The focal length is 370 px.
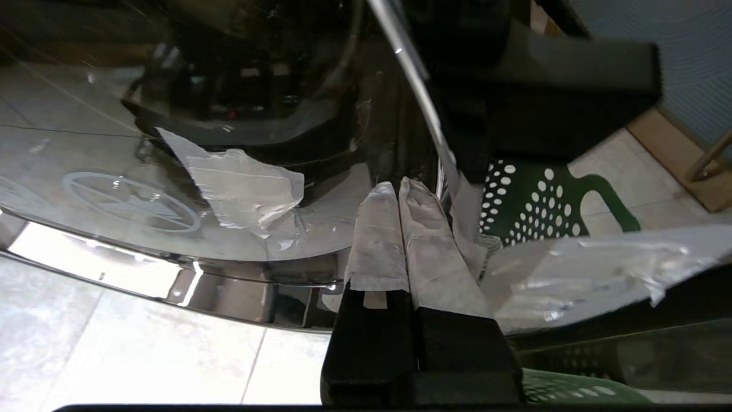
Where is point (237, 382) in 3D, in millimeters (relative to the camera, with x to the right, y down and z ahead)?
(-235, 318, 656)

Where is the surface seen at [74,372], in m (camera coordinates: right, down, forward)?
(-0.540, 0.308, 0.668)

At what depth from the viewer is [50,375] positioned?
66.6 centimetres

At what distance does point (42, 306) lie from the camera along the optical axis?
720 mm

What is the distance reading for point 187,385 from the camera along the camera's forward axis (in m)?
0.656

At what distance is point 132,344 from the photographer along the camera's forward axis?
2.252 feet

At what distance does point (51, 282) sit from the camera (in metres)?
0.738

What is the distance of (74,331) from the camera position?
69.9 cm

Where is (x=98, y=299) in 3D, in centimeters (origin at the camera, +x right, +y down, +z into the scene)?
(-53.7, 18.7, 72.4)

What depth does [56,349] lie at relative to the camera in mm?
686

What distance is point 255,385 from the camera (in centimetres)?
65.4

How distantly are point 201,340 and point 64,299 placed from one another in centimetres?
30.1

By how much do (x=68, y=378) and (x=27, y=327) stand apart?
0.143 m

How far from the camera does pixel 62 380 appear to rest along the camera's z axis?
0.661m

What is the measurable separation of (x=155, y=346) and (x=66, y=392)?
0.540 ft
